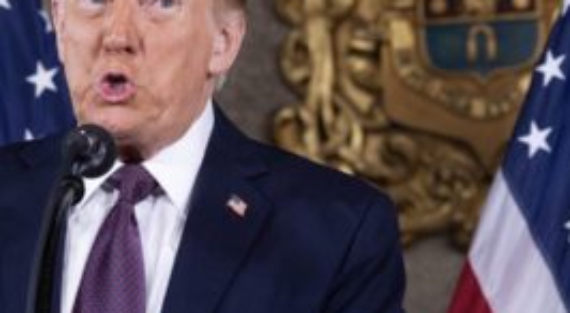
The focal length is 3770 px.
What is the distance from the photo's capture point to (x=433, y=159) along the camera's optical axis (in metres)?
8.13

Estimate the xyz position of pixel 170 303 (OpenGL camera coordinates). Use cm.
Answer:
(-13, -17, -429)

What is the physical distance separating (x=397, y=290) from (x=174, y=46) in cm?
41

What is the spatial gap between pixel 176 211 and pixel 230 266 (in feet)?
0.53

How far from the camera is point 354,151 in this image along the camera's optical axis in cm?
819

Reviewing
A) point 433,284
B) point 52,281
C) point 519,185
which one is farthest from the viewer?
point 433,284

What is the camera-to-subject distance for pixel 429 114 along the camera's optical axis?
319 inches

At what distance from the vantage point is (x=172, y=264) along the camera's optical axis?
14.4 ft

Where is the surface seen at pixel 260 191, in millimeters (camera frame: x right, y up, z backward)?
(-30, -43, -4606)

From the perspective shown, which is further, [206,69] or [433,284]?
[433,284]

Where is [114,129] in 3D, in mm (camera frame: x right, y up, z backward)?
(-198, 31, -4385)

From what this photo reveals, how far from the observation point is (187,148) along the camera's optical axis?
4.55m

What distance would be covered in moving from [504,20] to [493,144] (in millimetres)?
267

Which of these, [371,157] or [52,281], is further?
[371,157]

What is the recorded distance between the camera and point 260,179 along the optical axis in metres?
4.65

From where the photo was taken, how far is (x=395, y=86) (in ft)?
26.7

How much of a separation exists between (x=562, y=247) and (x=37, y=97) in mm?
1103

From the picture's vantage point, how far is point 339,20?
8254mm

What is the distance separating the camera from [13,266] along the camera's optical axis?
4379mm

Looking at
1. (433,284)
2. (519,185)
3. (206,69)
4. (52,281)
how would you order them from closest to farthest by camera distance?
1. (52,281)
2. (206,69)
3. (519,185)
4. (433,284)

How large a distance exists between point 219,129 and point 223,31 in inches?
5.2

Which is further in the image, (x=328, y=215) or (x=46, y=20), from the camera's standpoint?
(x=46, y=20)

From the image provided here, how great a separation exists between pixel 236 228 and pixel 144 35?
0.25 meters
